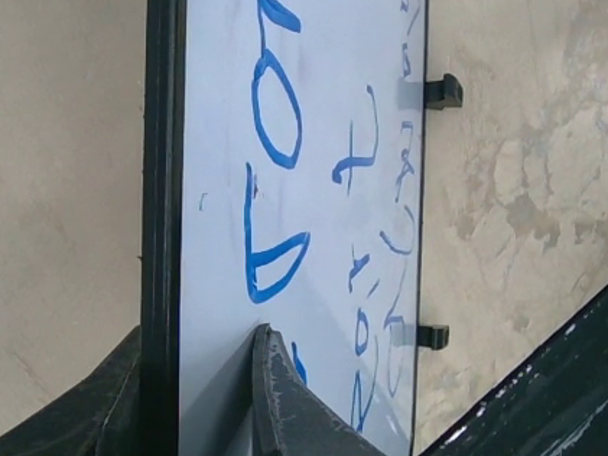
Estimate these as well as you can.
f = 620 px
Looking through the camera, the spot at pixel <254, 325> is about 14.2 cm away.
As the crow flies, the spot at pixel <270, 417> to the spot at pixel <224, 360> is 2.8 cm.
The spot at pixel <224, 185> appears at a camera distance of 12.6 cm.
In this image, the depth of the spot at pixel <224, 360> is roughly 11.6 cm.
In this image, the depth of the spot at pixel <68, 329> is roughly 32.9 cm.
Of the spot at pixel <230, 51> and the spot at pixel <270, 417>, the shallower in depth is the spot at pixel <270, 417>.
